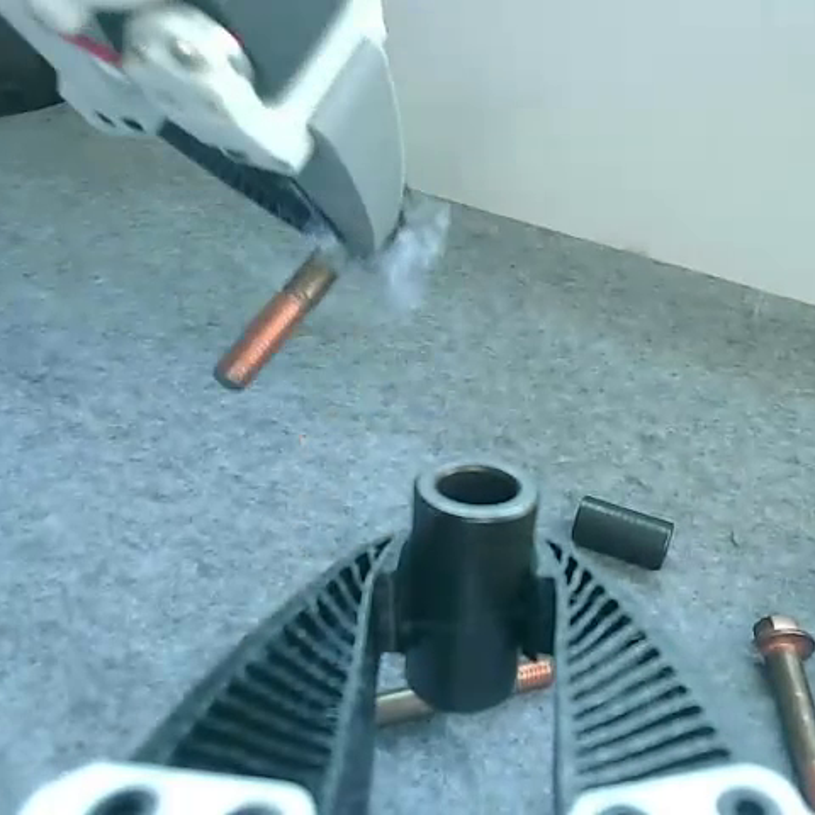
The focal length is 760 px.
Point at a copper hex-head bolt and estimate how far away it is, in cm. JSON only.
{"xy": [279, 318], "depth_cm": 18.9}
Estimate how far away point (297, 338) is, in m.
0.386
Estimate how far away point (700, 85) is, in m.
0.427
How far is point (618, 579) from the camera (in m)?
0.273
